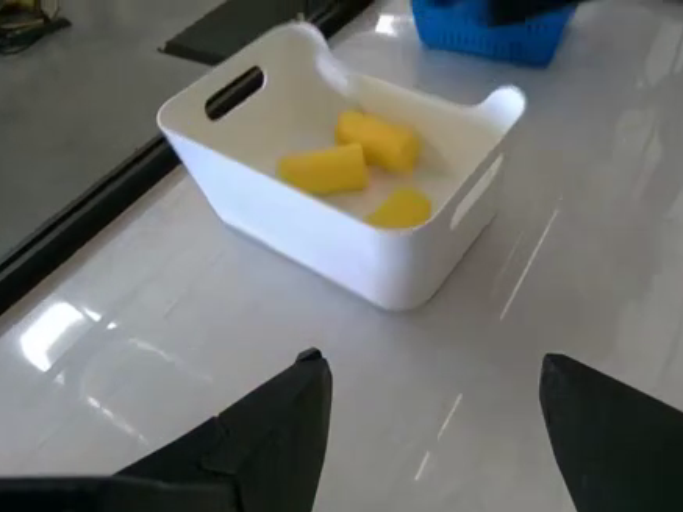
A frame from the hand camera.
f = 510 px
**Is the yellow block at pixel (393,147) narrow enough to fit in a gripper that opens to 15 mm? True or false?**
false

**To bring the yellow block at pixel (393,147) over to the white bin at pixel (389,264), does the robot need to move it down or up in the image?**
down

